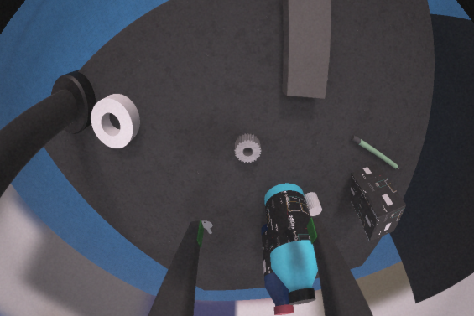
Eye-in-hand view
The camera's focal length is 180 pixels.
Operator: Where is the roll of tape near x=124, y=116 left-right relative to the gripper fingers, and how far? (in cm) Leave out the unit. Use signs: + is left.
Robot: 14.3
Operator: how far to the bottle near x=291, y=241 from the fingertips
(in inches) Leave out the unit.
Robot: 3.2
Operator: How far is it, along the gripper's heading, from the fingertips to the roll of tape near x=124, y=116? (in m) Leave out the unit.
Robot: 0.099
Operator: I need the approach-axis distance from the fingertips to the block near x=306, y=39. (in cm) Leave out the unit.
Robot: 9.6
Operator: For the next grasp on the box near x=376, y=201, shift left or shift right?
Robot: right
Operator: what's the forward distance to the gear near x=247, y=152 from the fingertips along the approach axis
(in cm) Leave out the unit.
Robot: 10.6
